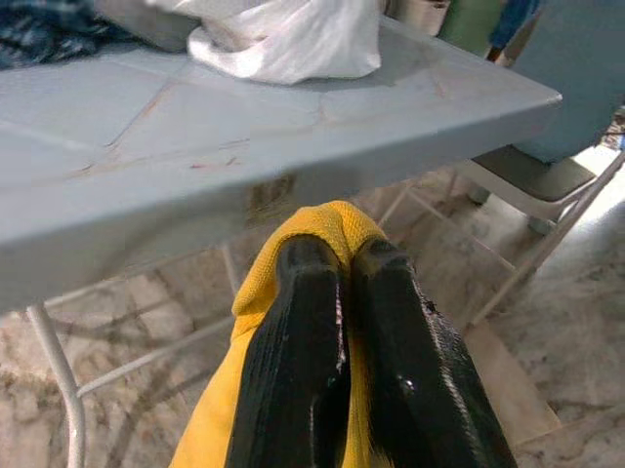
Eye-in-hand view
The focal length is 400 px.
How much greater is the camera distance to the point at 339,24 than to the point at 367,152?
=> 2.0 inches
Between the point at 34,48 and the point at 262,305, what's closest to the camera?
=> the point at 262,305
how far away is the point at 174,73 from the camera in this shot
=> 11.4 inches
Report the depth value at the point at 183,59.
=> 12.4 inches
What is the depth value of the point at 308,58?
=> 12.3 inches
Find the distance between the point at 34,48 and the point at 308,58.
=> 7.5 inches
